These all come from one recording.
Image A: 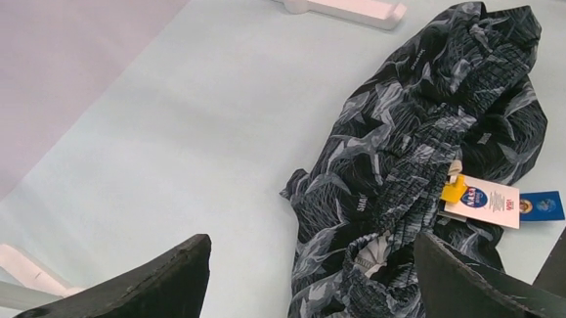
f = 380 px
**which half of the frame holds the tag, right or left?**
right

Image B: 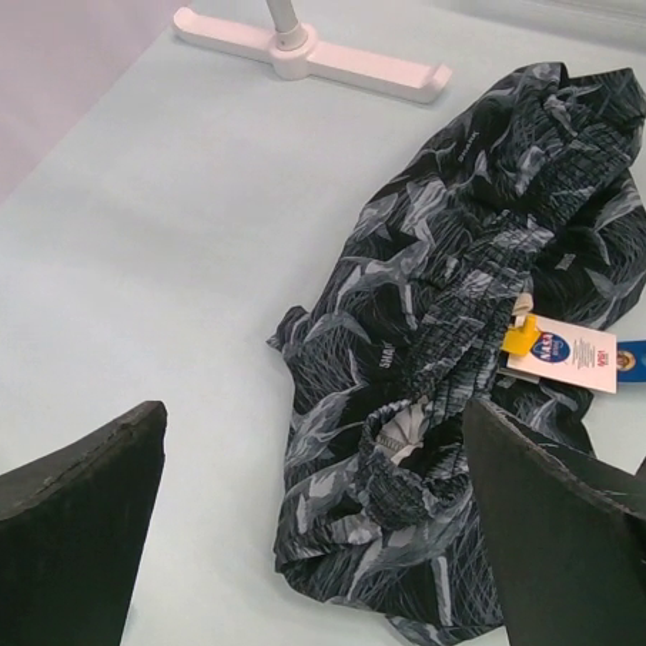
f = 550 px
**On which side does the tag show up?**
right

